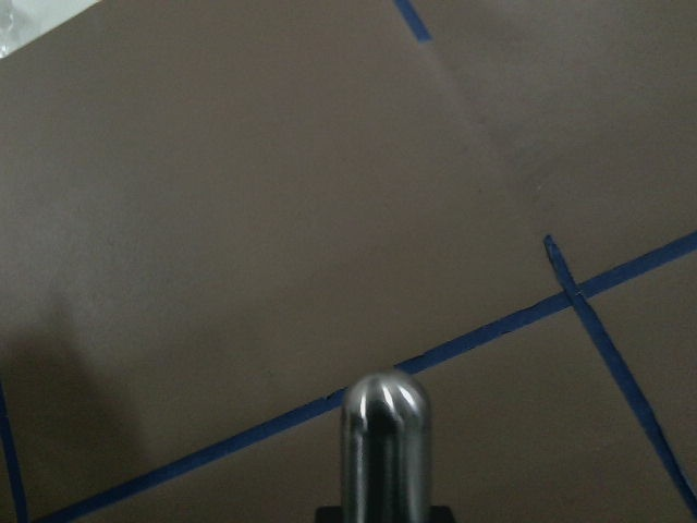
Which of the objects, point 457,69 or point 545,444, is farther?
point 457,69

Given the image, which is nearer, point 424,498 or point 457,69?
point 424,498

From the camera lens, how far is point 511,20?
1.134 ft

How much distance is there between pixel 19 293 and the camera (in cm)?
39.2

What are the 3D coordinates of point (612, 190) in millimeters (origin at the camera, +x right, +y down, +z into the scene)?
(160, -45, 308)

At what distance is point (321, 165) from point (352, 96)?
0.180 feet

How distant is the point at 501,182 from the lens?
325mm

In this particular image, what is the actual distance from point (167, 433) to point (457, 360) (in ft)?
0.652

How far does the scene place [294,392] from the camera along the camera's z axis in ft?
1.071

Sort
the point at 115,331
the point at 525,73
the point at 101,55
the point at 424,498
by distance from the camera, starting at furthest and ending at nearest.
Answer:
1. the point at 101,55
2. the point at 115,331
3. the point at 525,73
4. the point at 424,498

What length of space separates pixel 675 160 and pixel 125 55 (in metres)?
0.413

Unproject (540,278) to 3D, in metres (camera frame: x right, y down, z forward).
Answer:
(0.116, 0.008, 0.307)

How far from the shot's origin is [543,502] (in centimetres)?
28.1

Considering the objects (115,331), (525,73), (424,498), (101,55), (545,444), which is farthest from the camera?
(101,55)

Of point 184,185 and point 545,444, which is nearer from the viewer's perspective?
point 545,444

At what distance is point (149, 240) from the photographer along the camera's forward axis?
1.233 feet

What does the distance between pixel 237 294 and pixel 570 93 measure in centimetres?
25.7

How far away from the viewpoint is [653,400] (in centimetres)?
28.0

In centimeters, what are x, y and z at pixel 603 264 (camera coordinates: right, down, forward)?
(15.1, 0.0, 30.0)

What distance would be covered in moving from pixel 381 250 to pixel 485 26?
171 millimetres

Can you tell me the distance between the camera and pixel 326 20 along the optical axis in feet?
1.246

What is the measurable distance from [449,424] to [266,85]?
10.68 inches

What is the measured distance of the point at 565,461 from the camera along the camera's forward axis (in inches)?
11.15
